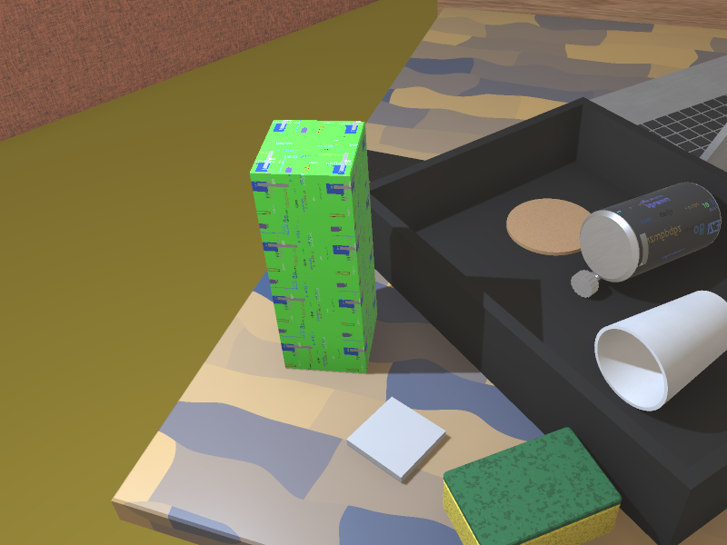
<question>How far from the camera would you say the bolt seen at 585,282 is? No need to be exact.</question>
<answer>roughly 69 cm</answer>
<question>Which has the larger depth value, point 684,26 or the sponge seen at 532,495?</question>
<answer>point 684,26</answer>
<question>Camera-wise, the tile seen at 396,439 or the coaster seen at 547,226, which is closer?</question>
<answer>the tile</answer>
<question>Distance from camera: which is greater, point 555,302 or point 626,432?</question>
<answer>point 555,302</answer>
